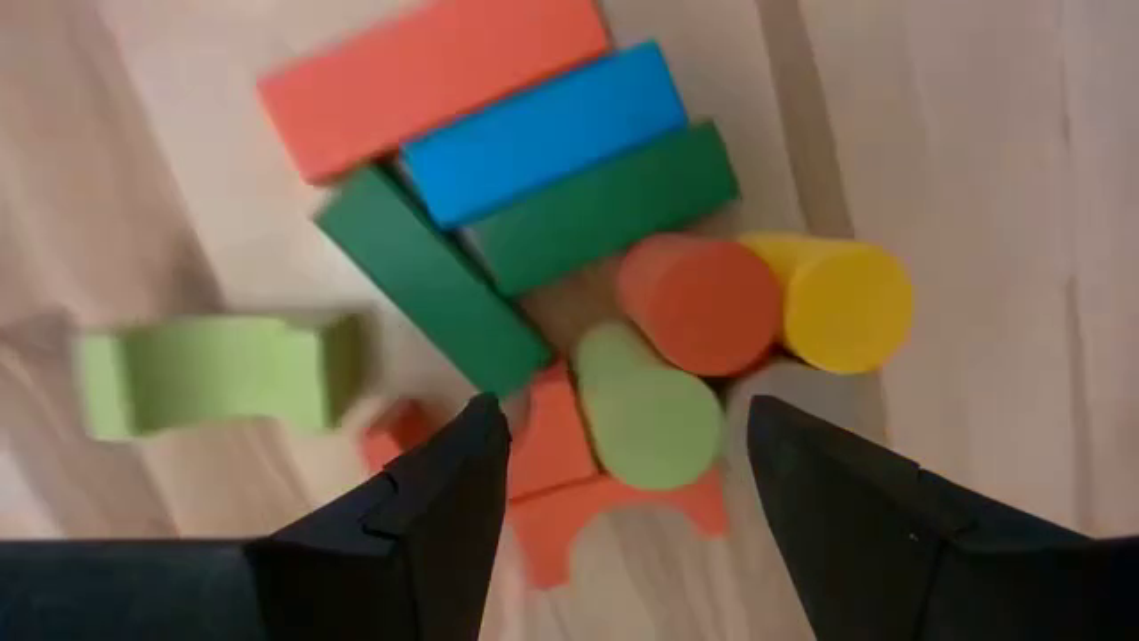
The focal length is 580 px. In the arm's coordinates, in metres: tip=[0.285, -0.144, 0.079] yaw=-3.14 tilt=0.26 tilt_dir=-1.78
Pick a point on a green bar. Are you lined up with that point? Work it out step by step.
Green bar: pixel (646, 193)
Where the gripper would land: (616, 404)
Error right in the image ≈ 0.013 m
Error up in the image ≈ 0.051 m
Image right, in the arm's axes = (cos(yaw), sin(yaw)) = (cos(-3.14), sin(-3.14)) = (-1.000, -0.002)
Image up, in the arm's axes = (-sin(yaw), cos(yaw)) = (0.002, -1.000)
Move = error right × image right + error up × image up = 0.013 × (-1.000, -0.002) + 0.051 × (0.002, -1.000) = (-0.013, -0.051) m
Target = tip + move = (0.285, -0.144) + (-0.013, -0.051) = (0.272, -0.195) m
Length of the move = √((-0.013)² + (-0.051)²) = 0.053 m
Lined up (within 0.02 m)? 0.053 ≥ 0.02, so no
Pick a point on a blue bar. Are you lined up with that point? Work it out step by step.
Blue bar: pixel (572, 123)
Where the gripper would land: (616, 404)
Error right in the image ≈ -0.008 m
Error up in the image ≈ 0.070 m
Image right, in the arm's axes = (cos(yaw), sin(yaw)) = (cos(-3.14), sin(-3.14)) = (-1.000, -0.002)
Image up, in the arm's axes = (-sin(yaw), cos(yaw)) = (0.002, -1.000)
Move = error right × image right + error up × image up = -0.008 × (-1.000, -0.002) + 0.070 × (0.002, -1.000) = (0.008, -0.070) m
Target = tip + move = (0.285, -0.144) + (0.008, -0.070) = (0.293, -0.214) m
Length of the move = √(0.008² + (-0.070)²) = 0.070 m
Lined up (within 0.02 m)? 0.070 ≥ 0.02, so no
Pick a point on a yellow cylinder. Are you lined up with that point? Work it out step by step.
Yellow cylinder: pixel (848, 291)
Where the gripper would land: (616, 404)
Error right in the image ≈ 0.050 m
Error up in the image ≈ 0.025 m
Image right, in the arm's axes = (cos(yaw), sin(yaw)) = (cos(-3.14), sin(-3.14)) = (-1.000, -0.002)
Image up, in the arm's axes = (-sin(yaw), cos(yaw)) = (0.002, -1.000)
Move = error right × image right + error up × image up = 0.050 × (-1.000, -0.002) + 0.025 × (0.002, -1.000) = (-0.050, -0.025) m
Target = tip + move = (0.285, -0.144) + (-0.050, -0.025) = (0.235, -0.169) m
Length of the move = √((-0.050)² + (-0.025)²) = 0.056 m
Lined up (within 0.02 m)? 0.056 ≥ 0.02, so no
